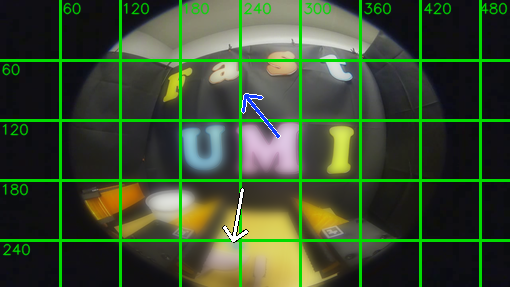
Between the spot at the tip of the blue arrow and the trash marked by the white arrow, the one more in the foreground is the trash marked by the white arrow.
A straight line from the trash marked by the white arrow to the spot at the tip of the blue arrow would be 807 mm long.
